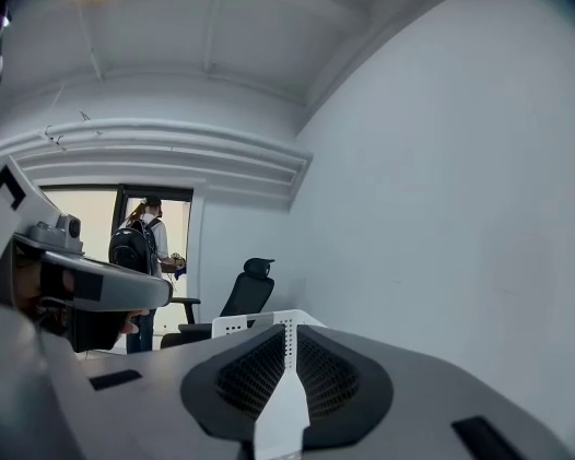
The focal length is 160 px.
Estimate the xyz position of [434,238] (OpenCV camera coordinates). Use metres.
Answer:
(0.586, 0.026, 0.525)

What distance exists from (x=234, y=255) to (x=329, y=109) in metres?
1.633

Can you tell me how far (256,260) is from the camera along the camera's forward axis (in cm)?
131.0

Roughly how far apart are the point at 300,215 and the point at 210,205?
2.902 feet

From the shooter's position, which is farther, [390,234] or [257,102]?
[257,102]

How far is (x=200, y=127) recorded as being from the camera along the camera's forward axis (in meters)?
1.103

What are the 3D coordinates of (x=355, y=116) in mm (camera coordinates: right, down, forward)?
(464, -800, 988)

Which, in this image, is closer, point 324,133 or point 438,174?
point 438,174

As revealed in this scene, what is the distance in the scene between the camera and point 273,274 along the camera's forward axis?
171.8cm

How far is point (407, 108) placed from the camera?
63.9 cm

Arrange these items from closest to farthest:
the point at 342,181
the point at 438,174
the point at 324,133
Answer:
the point at 438,174, the point at 342,181, the point at 324,133

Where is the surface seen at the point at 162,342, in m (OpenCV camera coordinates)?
(-0.883, 0.761, 0.850)

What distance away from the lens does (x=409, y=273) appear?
605mm

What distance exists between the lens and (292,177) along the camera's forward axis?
181.9 centimetres

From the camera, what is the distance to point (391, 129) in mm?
733

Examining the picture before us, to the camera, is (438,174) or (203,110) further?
(203,110)

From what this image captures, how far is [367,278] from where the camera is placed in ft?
2.656

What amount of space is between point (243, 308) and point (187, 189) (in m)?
1.319

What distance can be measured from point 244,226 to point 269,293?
2.732 feet

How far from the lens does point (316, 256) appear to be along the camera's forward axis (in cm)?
126.7

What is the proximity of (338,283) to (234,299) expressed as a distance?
0.839m

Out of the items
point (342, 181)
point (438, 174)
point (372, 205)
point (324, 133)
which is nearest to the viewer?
point (438, 174)

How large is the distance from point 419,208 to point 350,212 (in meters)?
0.429
